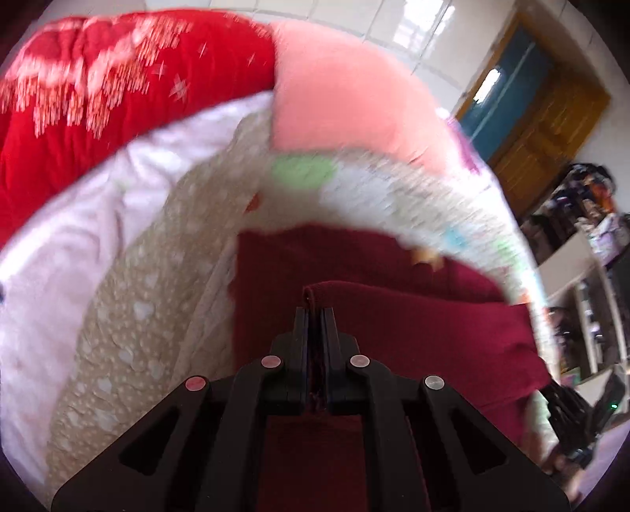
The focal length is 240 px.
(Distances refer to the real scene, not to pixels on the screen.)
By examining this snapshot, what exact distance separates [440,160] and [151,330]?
51.5 centimetres

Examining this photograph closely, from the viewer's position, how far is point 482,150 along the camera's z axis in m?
2.32

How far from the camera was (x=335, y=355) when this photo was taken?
7.9 centimetres

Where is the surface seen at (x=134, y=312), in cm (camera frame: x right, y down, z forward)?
(-13.9, 4.2, 15.0)

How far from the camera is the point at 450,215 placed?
0.36m

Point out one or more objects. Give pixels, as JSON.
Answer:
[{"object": "red blanket", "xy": [99, 98]}, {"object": "dark red garment", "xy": [413, 315]}]

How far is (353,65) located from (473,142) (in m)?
3.02

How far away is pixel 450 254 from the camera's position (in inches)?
11.97

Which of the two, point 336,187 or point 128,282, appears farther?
point 336,187

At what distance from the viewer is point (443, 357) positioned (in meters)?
0.18

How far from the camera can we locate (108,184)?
20.3 centimetres

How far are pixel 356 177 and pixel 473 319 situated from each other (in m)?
0.24

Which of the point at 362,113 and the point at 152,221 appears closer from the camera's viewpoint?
the point at 152,221

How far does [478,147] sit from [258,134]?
3.22 m

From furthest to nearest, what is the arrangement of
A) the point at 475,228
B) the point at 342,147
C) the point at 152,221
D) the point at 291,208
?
the point at 475,228 → the point at 342,147 → the point at 291,208 → the point at 152,221

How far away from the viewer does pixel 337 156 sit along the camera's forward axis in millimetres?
341

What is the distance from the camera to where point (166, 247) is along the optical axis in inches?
7.53

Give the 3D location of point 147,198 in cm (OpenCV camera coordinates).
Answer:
(-18.1, -6.6, 21.7)
